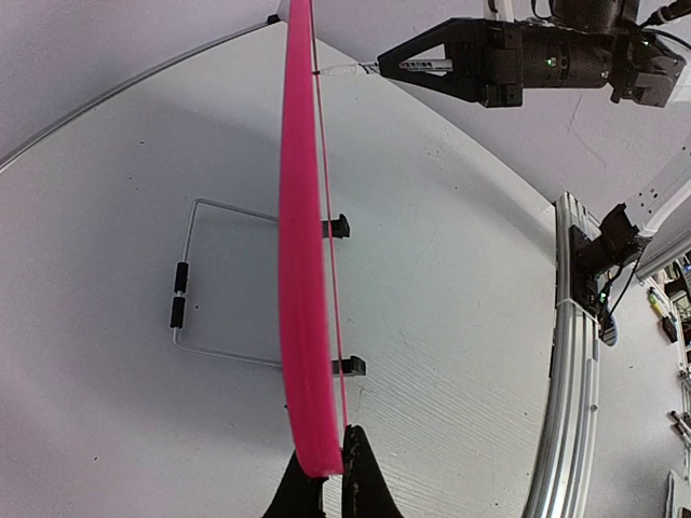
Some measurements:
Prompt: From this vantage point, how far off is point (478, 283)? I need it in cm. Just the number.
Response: 46.6

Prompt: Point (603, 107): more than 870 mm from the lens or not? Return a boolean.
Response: false

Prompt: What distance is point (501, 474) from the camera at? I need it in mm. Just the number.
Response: 329

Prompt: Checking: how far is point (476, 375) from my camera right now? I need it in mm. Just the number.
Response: 387

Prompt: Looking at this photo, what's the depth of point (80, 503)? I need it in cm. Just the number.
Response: 18.7

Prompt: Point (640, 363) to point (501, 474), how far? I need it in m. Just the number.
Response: 0.481

